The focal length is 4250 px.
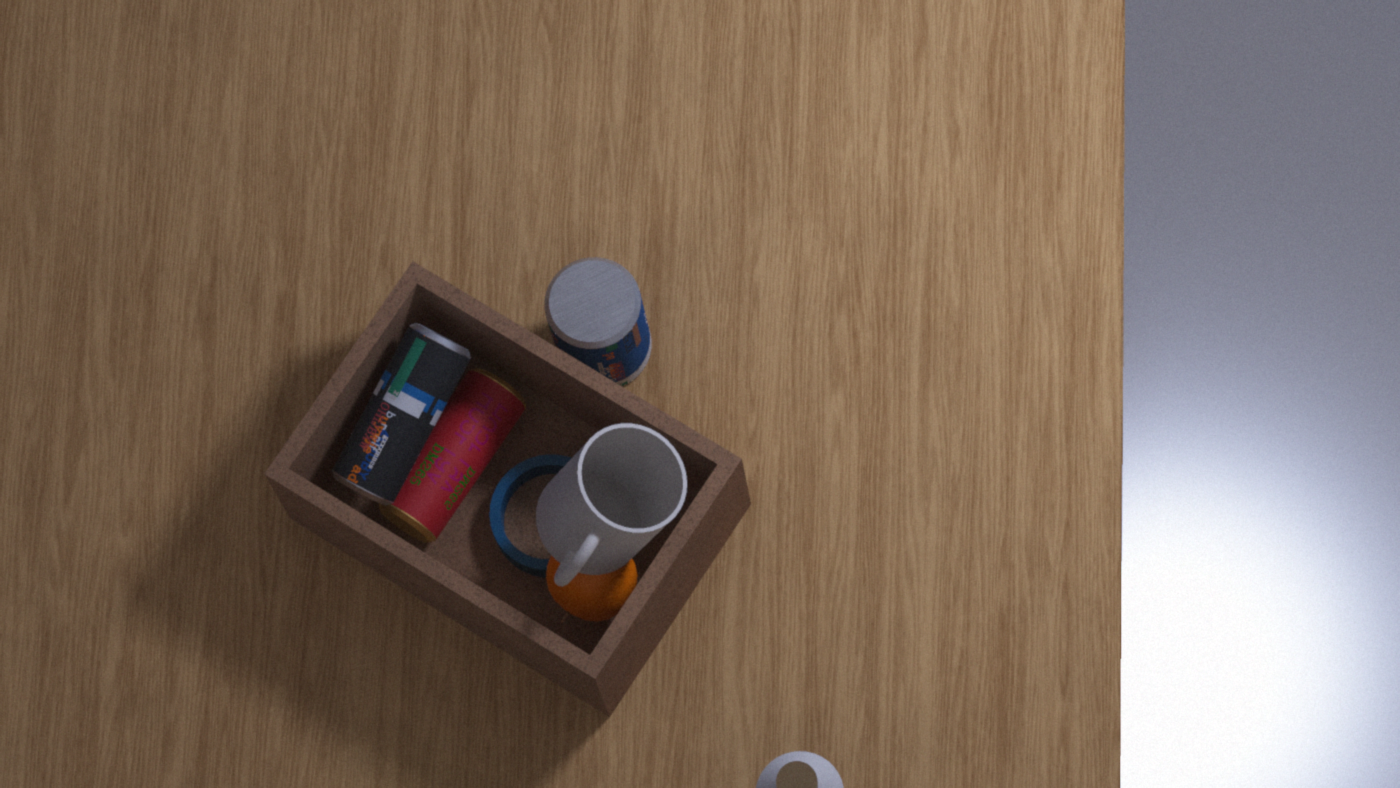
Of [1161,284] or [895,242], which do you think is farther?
[1161,284]

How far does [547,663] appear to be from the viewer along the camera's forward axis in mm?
3202

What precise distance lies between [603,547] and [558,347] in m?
0.208

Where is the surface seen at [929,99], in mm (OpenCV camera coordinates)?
(183, -235, 3389)

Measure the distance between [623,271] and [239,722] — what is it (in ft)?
1.496

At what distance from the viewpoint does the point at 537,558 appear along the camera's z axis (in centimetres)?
326.6

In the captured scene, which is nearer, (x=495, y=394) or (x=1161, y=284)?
(x=495, y=394)

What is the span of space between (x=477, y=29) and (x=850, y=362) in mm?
416

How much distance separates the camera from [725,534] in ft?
10.732

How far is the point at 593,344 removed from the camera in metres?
3.230

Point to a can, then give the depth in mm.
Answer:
(455, 454), 3267 mm

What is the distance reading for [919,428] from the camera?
10.843ft

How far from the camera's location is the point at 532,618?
10.748ft

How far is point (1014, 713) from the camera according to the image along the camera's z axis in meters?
3.230

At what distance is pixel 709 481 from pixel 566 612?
155 mm

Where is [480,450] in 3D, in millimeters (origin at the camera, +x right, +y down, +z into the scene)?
(-169, 44, 3276)

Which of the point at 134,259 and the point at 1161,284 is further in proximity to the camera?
the point at 1161,284

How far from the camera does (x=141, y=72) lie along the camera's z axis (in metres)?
3.444
